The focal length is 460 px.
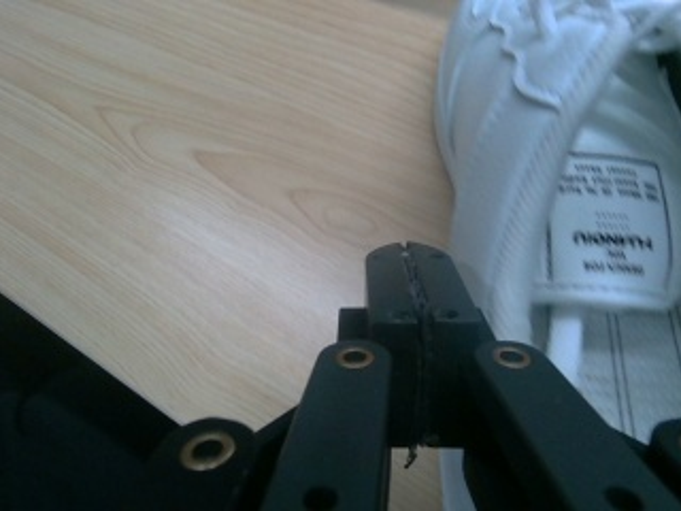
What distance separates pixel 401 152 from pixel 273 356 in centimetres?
11.4

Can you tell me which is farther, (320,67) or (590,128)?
(320,67)

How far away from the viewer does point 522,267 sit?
113 millimetres

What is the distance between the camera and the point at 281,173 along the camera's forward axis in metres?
0.224

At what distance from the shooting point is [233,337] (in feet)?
0.602

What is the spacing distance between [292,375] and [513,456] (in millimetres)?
124

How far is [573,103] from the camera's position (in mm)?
124

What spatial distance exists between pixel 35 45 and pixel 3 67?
0.023m

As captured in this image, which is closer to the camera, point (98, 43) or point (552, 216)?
point (552, 216)

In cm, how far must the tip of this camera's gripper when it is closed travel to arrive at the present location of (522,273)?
3.0

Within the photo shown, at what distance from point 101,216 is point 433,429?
0.196m

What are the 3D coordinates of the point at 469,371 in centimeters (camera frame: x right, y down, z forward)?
(2.1, 1.9, 7.4)

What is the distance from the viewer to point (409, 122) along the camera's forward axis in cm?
23.3

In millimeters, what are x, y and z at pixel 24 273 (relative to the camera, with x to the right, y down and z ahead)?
(-138, 8, 208)

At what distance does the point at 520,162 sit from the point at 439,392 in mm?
75

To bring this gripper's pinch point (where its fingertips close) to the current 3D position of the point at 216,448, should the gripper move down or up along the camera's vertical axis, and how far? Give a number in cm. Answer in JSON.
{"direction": "down", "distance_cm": 1.7}

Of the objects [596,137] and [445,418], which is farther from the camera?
[596,137]

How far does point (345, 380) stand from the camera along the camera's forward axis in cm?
6.9

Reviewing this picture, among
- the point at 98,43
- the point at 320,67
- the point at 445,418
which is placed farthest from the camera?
the point at 98,43

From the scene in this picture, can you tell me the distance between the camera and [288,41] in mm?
277

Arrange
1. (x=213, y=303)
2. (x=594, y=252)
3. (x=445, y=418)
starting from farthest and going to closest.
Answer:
(x=213, y=303)
(x=594, y=252)
(x=445, y=418)

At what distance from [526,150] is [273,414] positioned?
122 millimetres

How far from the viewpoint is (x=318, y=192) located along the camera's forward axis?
0.216m

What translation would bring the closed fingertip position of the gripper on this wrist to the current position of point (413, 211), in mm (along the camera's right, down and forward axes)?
(18, -28, 94)

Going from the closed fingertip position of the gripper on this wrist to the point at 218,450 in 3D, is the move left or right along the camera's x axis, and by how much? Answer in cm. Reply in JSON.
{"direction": "left", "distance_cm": 3.1}

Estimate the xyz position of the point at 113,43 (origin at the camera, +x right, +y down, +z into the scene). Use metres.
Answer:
(-0.140, -0.131, 0.291)

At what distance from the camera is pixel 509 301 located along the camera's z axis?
108 millimetres
